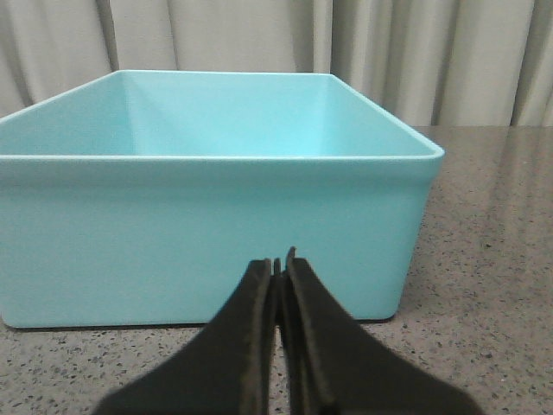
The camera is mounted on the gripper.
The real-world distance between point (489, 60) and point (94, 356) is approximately 694 millimetres.
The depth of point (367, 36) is 662 millimetres.
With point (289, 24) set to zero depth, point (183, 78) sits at -169 millimetres.
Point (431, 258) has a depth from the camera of 309 millimetres.
